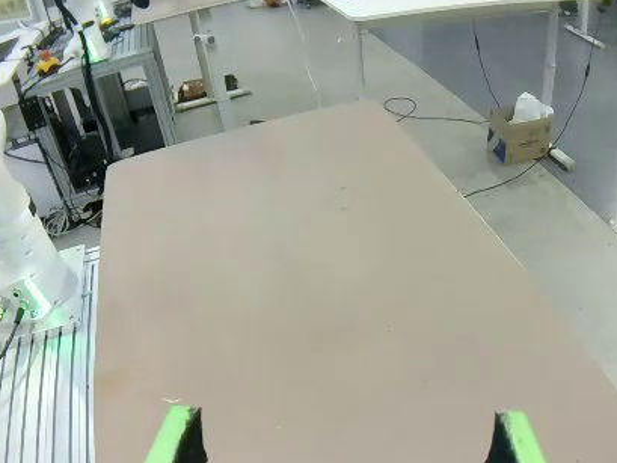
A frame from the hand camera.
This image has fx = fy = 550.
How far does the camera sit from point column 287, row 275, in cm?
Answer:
Around 77.4 centimetres
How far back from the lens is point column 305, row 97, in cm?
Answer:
Around 339.2 centimetres
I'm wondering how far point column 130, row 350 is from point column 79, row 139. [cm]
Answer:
Around 222.3 centimetres
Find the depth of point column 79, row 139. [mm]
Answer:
Around 2603 millimetres
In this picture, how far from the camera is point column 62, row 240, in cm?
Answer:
Around 243.8 centimetres
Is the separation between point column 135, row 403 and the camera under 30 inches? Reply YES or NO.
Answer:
YES
